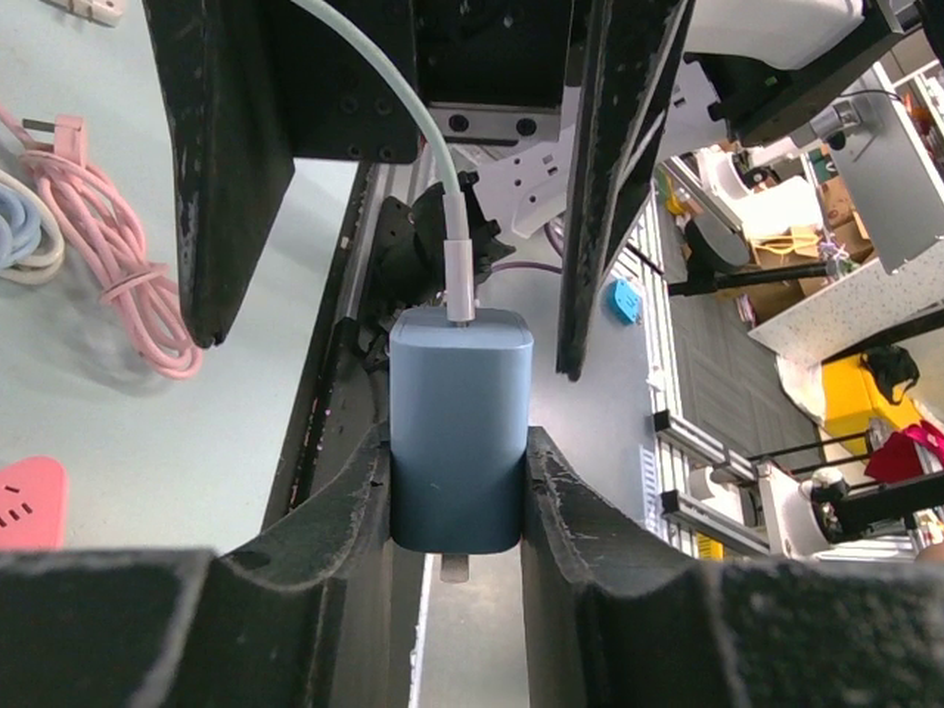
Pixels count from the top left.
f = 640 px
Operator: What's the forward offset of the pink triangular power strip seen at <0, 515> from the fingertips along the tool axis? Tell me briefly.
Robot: Roughly 6.6 cm.
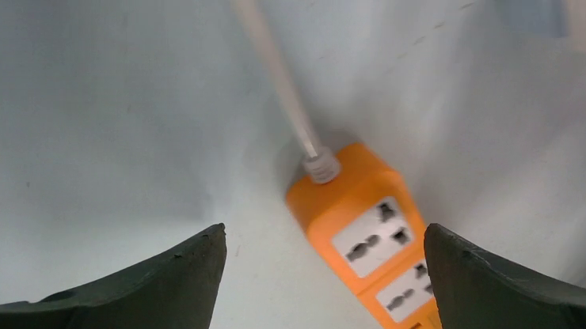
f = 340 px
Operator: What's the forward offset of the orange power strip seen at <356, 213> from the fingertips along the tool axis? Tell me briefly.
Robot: Roughly 0.8 cm.
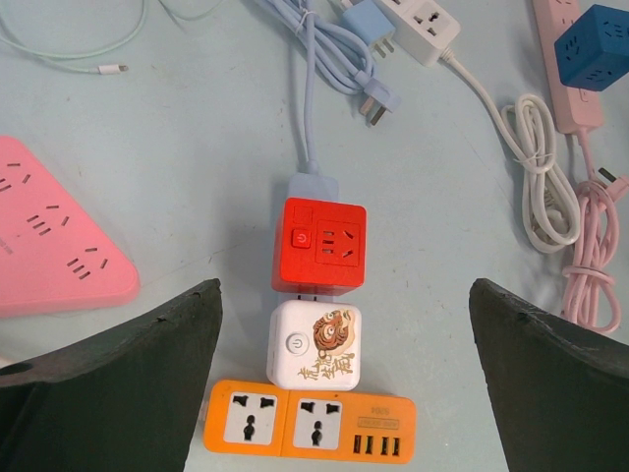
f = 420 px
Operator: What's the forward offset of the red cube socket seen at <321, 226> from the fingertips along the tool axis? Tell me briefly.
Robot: Roughly 11.4 cm.
